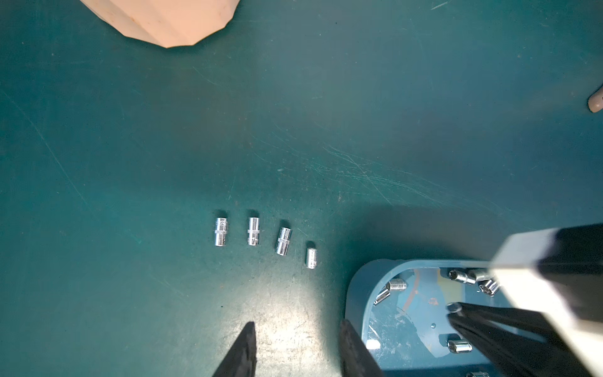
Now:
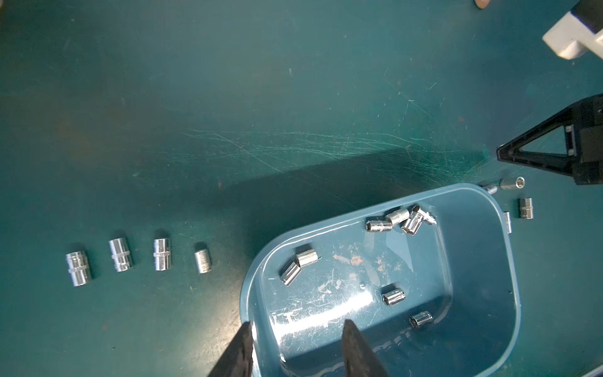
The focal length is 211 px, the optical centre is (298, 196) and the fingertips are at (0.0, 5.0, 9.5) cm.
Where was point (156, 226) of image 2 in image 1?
[283, 217]
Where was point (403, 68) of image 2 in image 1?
[511, 145]
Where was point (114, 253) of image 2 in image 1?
[251, 229]
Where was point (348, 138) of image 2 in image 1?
[451, 191]
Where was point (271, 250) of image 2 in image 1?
[387, 272]
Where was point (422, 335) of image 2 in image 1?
out of view
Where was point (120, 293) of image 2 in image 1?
[240, 262]
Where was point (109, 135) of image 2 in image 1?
[270, 133]
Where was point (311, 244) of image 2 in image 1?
[401, 274]
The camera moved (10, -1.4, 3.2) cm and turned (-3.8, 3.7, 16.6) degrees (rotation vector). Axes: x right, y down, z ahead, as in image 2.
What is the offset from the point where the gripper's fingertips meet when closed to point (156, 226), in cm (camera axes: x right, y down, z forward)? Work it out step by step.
Match in image 1: (283, 217)
Lens distortion: small
Without the rotation = (283, 217) rotated by (3.8, -3.7, -16.6) degrees = (274, 209)
Disparity in x = 274 - 156 = 118 px
Pixels from centre = 274 - 298 = -24 px
Depth = (focal length · move right - pixels from centre · move ahead) / disparity = (211 · 10 - (-24) · 3.2) / 118 = (2110 - (-76.8)) / 118 = 2186.8 / 118 = 18.5 cm
Right of the camera ≈ -12.4 cm
Down from the camera ≈ 2.4 cm
Offset = (right, down, depth) - fingertips = (-12.4, 2.4, 18.5) - (0.0, 5.0, 9.5) = (-12.4, -2.6, 9.0) cm
Would closing now pinch that exact spot? no
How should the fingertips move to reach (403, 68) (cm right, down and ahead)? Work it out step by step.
Match in image 1: (511, 145)
Lens distortion: small
Without the rotation = (511, 145) rotated by (3.8, -3.7, -16.6) degrees = (466, 78)
Disparity in x = 466 - 403 = 63 px
Pixels from centre = 466 - 298 = 168 px
Depth = (focal length · move right - pixels from centre · move ahead) / disparity = (211 · 10 - 168 · 3.2) / 63 = (2110 - 537.6) / 63 = 1572.4 / 63 = 25.0 cm
Right of the camera ≈ 12.4 cm
Down from the camera ≈ -14.3 cm
Offset = (right, down, depth) - fingertips = (12.4, -14.3, 25.0) - (0.0, 5.0, 9.5) = (12.4, -19.3, 15.5) cm
Would closing now pinch that exact spot? no
